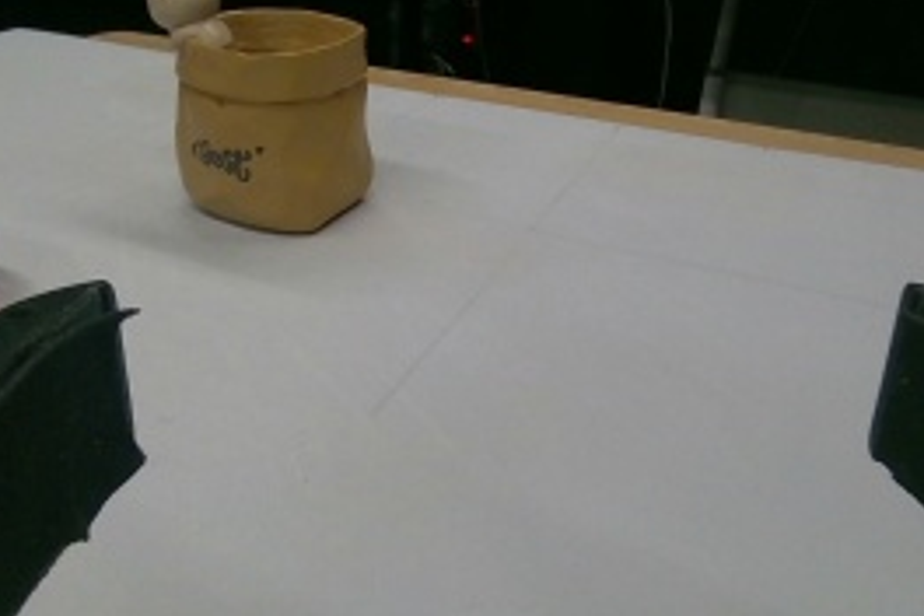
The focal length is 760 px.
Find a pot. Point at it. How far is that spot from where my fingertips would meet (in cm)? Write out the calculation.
Where the fingertips would meet: pixel (496, 331), depth ~ 11.2 cm
Pot: pixel (274, 120), depth ~ 29.3 cm
Forward = object depth - fingertip depth = 29.3 - 11.2 = 18.1 cm
Right of the fingertips ~ -7.1 cm
Down from the fingertips ~ -7.1 cm
Distance = sqrt(forward**2 + right**2 + down**2) = sqrt(18.1**2 + (-7.1)**2 + (-7.1)**2) = 20.7 cm
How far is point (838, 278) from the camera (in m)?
0.293
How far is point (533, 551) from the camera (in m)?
0.183
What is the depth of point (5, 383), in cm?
6.6
